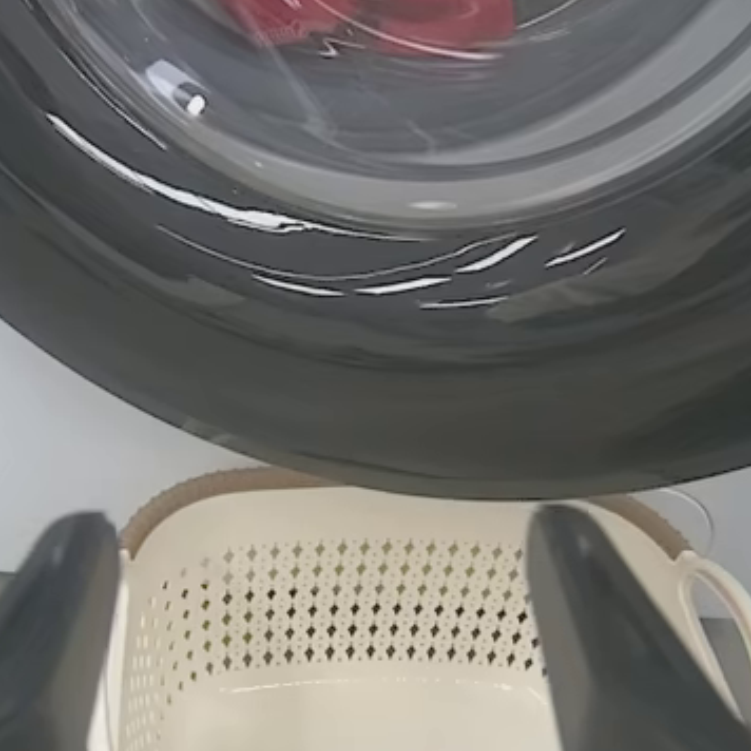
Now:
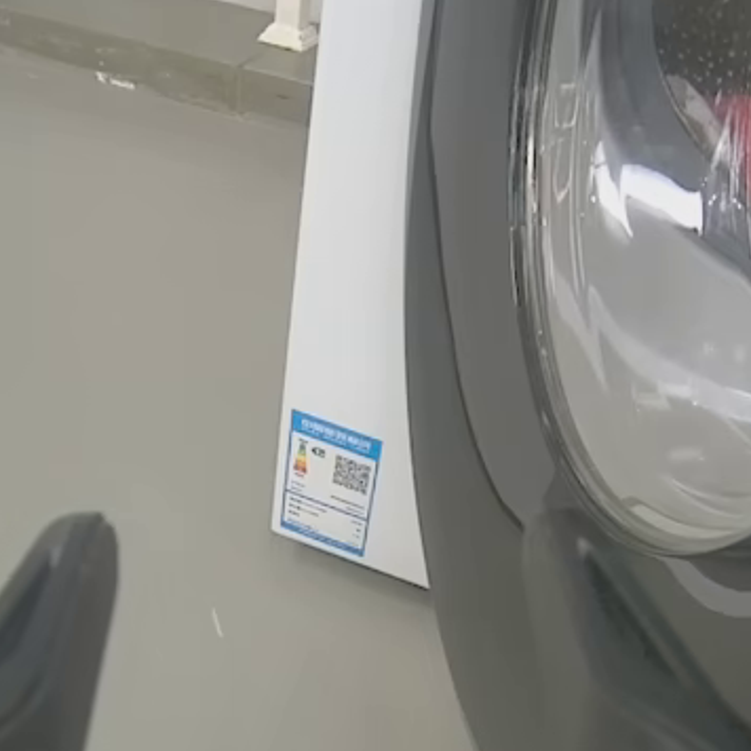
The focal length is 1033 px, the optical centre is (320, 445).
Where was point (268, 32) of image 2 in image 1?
out of view
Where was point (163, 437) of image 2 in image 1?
out of view
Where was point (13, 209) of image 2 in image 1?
out of view
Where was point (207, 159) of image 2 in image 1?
out of view
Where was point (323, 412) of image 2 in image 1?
out of view
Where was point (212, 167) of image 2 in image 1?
out of view
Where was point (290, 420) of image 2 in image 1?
out of view
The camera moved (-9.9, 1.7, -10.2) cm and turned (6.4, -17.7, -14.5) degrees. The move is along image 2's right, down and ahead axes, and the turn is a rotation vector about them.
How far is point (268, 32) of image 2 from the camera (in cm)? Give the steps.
In image 1: out of view, so can't triangulate
Estimated depth ~ 148.6 cm
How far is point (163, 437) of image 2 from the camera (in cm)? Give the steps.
In image 1: out of view, so can't triangulate
Estimated depth ~ 88.7 cm
